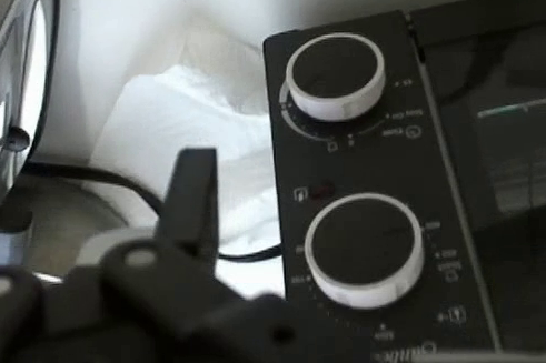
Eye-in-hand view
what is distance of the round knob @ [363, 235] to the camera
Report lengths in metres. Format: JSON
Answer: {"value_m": 0.299}
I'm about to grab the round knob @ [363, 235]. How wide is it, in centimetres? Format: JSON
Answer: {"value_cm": 4.2}
